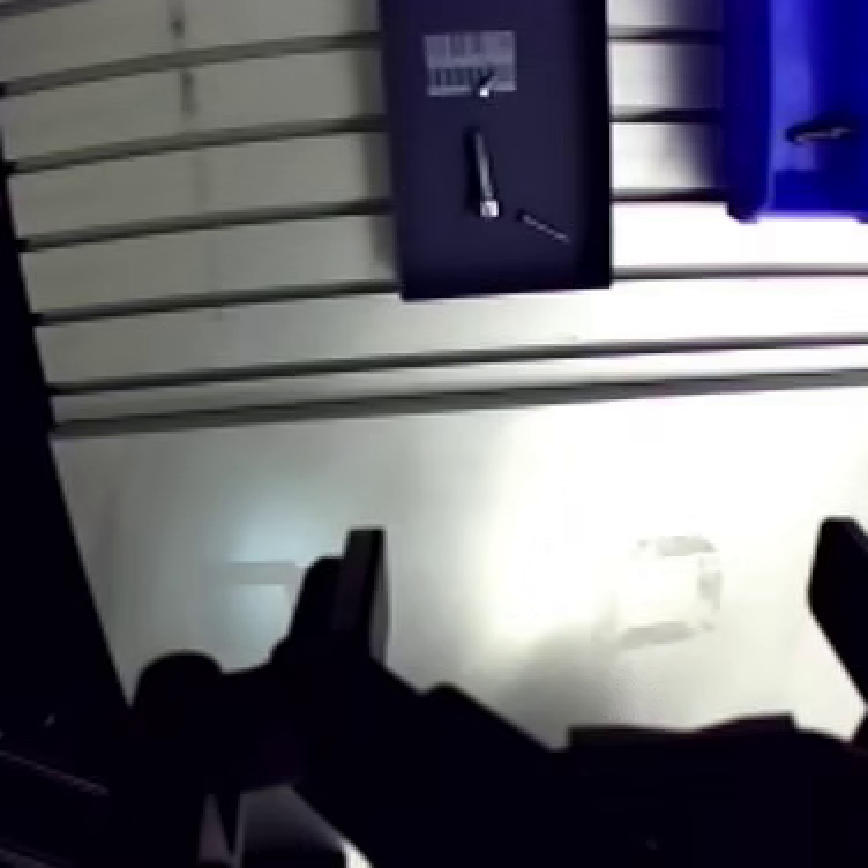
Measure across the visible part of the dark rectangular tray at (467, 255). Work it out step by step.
Actual size ~ 12.6 cm
Edge pixels: (390, 149), (607, 142)
Size in pixels = sqrt((607 - 390)**2 + (149 - 142)**2) = 217 px
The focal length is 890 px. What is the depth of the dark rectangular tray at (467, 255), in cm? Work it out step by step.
Distance = focal length * actual size / size in pixels = 890 * 12.6 / 217 = 51.7 cm
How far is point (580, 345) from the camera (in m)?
0.56
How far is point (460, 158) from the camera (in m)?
0.50
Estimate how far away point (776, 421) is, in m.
0.58
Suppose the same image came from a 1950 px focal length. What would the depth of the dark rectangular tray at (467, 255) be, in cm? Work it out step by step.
Distance = focal length * actual size / size in pixels = 1950 * 12.6 / 217 = 113.2 cm
